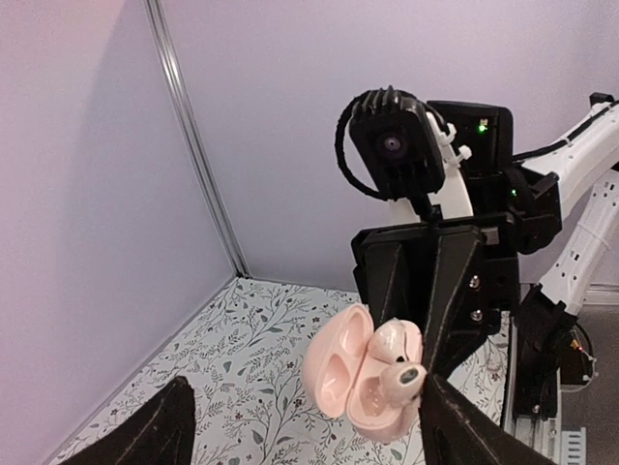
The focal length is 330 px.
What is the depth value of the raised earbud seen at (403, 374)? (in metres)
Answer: 0.100m
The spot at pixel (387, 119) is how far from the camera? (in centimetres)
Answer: 13.6cm
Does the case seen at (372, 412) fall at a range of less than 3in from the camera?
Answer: No
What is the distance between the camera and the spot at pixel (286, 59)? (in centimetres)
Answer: 60.6cm
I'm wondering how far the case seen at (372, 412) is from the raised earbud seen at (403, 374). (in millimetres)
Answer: 17mm
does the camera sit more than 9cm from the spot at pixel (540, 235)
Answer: Yes
